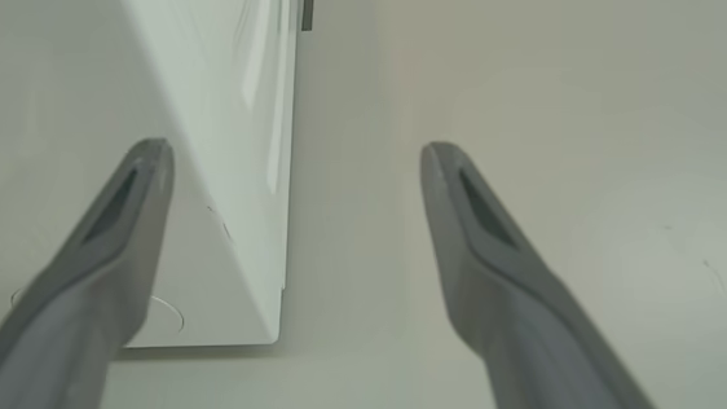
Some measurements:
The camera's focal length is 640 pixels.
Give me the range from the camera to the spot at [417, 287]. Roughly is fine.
47cm
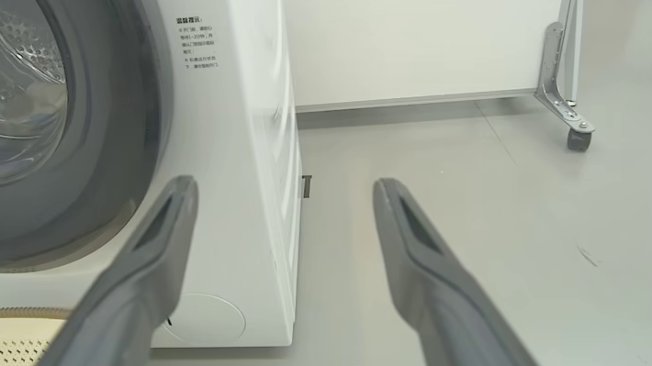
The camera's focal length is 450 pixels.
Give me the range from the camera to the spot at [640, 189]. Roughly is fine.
86cm
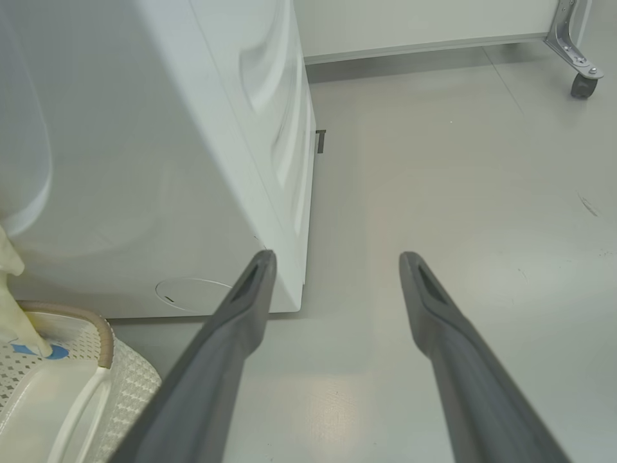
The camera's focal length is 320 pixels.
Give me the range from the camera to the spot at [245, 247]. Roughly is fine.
29cm
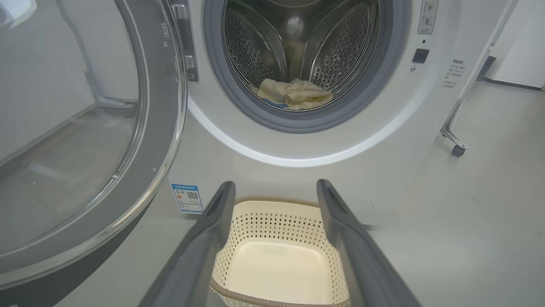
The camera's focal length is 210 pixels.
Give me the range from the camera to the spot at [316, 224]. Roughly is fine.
46cm
